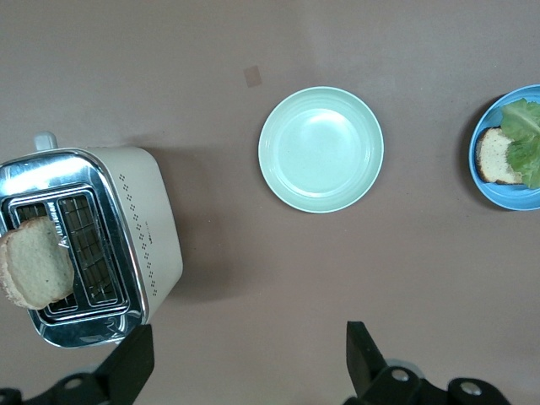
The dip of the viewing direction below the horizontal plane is 80 degrees.
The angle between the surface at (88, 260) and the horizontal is 66 degrees.
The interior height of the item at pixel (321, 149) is 0.6 inches.
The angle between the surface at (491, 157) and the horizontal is 1 degree.
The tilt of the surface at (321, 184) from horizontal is 2 degrees.
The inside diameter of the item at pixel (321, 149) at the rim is 7.3 inches.
